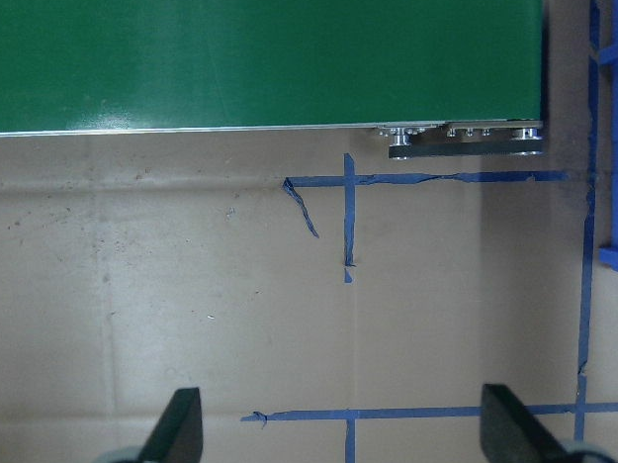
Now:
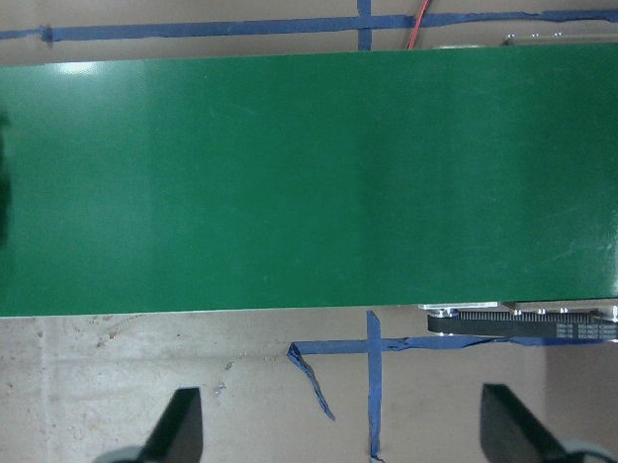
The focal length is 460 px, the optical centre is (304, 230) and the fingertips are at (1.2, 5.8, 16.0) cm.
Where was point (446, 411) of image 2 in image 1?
[404, 231]
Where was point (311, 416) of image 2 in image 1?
[301, 235]
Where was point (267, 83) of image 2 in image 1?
out of view
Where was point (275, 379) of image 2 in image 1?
[273, 206]
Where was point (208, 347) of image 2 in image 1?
[222, 181]
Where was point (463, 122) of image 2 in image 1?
out of view
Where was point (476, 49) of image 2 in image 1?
out of view
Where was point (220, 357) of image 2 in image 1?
[230, 188]
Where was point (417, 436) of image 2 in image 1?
[382, 251]
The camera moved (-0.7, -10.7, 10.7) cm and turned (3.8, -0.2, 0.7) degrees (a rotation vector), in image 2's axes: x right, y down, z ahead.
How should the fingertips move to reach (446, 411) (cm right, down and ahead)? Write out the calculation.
In image 1: (404, 231)
Lens distortion: small
Corrected for the turn = (404, 231) rotated by (-3.8, 0.2, -0.7) degrees = (406, 260)
Parallax in y = 260 − 411 = -151 px
Pixels from centre = 260 − 230 = 30 px
Depth = (focal length × move down − pixels from centre × move ahead) ÷ parallax = (460 × (-10.7) − 30 × 10.7) ÷ (-151) = (-4922 − 321) ÷ (-151) = -5243 ÷ (-151) = 34.7 cm
Right of the camera = (x − centre x) × depth ÷ focal length = (446 − 304) × 34.7 ÷ 460 = 10.7 cm
Down from the camera = (y − centre y) × depth ÷ focal length = (411 − 230) × 34.7 ÷ 460 = 13.7 cm
Offset = (right, down, depth) − fingertips = (10.7, 13.7, 34.7) − (1.2, 5.8, 16.0) = (9.5, 7.9, 18.7) cm
Between the fingers? no
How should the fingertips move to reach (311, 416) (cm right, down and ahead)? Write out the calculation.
In image 1: (301, 235)
Lens distortion: small
Corrected for the turn = (301, 235) rotated by (-3.8, 0.2, -0.7) degrees = (303, 266)
Parallax in y = 266 − 416 = -150 px
Pixels from centre = 266 − 230 = 36 px
Depth = (focal length × move down − pixels from centre × move ahead) ÷ parallax = (460 × (-10.7) − 36 × 10.7) ÷ (-150) = (-4922 − 385.2) ÷ (-150) = -5307.2 ÷ (-150) = 35.4 cm
Right of the camera = (x − centre x) × depth ÷ focal length = (311 − 304) × 35.4 ÷ 460 = 0.5 cm
Down from the camera = (y − centre y) × depth ÷ focal length = (416 − 230) × 35.4 ÷ 460 = 14.3 cm
Offset = (right, down, depth) − fingertips = (0.5, 14.3, 35.4) − (1.2, 5.8, 16.0) = (-0.7, 8.5, 19.4) cm
Between the fingers? no
